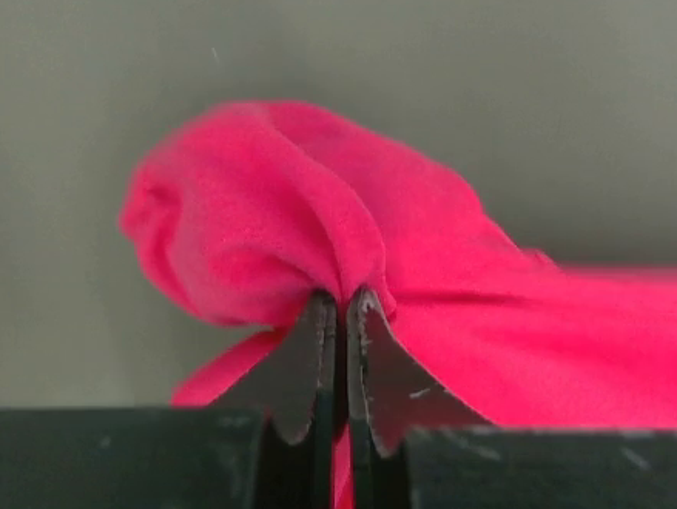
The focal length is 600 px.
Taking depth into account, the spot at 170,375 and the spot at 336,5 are 168 mm apart.
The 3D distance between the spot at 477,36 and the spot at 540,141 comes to 53 mm.
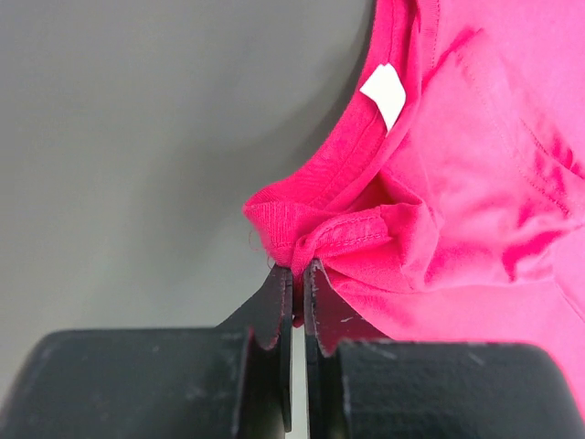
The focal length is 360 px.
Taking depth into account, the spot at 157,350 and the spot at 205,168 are 180 mm apart.
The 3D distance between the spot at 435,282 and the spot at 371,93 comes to 108 mm.
